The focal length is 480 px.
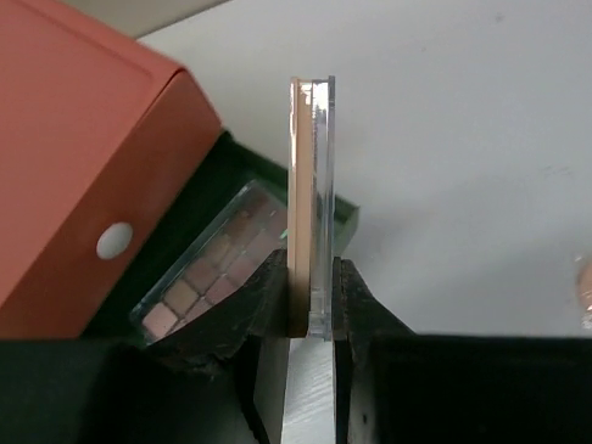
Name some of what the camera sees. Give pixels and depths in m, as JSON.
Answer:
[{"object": "square palette", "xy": [313, 190], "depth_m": 0.129}]

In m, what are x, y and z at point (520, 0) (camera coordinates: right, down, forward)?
(0.225, -0.223, 0.457)

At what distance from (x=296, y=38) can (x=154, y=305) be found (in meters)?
0.305

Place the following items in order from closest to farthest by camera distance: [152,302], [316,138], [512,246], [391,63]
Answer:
1. [316,138]
2. [152,302]
3. [512,246]
4. [391,63]

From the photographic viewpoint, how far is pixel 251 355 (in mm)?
77

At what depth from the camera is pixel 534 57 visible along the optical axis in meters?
0.439

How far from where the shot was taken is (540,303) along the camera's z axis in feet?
1.255

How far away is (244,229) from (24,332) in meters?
0.147

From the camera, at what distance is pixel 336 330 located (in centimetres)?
8.8

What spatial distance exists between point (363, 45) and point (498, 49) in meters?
0.132

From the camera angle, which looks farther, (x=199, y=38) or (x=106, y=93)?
(x=199, y=38)

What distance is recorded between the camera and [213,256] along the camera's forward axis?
0.342 meters

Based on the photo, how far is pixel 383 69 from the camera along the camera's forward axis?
463 mm

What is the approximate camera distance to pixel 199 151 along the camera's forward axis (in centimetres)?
29.3

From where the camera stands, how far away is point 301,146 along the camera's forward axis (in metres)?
0.129

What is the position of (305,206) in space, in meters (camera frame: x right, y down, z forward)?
(0.003, -0.004, 0.129)

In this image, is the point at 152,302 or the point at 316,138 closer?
the point at 316,138

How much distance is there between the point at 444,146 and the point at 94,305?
315 millimetres
